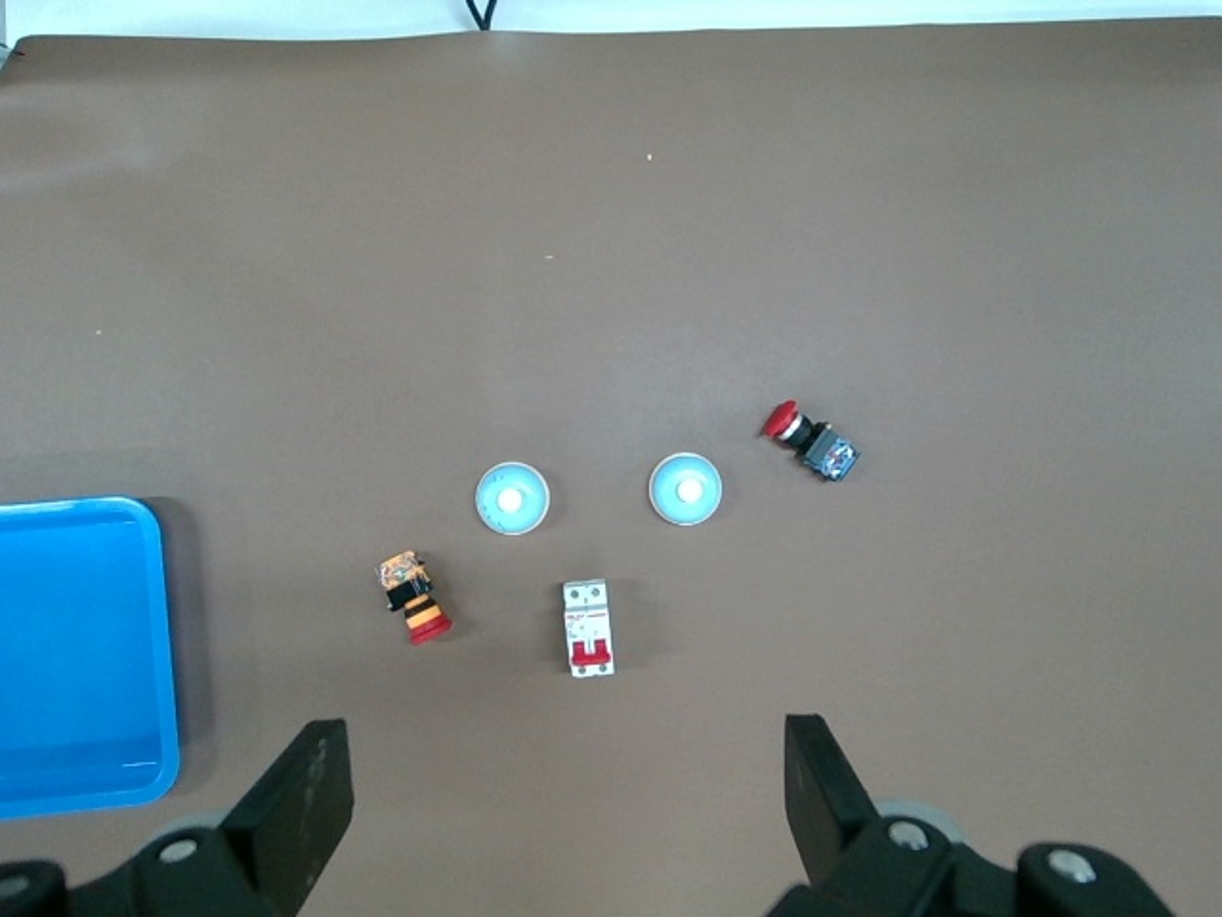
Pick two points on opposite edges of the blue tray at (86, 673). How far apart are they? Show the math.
Actual size ≈ 25.9 cm
Opposite edges: (89, 499), (89, 809)
Size in the image = 809 − 499 = 310 px
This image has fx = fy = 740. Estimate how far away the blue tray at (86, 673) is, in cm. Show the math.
Distance = focal length × actual size ÷ size in the image = 740 × 25.9 ÷ 310 = 61.8 cm
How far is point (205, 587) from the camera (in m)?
0.649
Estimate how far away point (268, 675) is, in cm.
65.0
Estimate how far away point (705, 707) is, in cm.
66.1
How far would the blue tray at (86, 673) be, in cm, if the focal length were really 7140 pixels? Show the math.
Distance = focal length × actual size ÷ size in the image = 7140 × 25.9 ÷ 310 = 596.5 cm
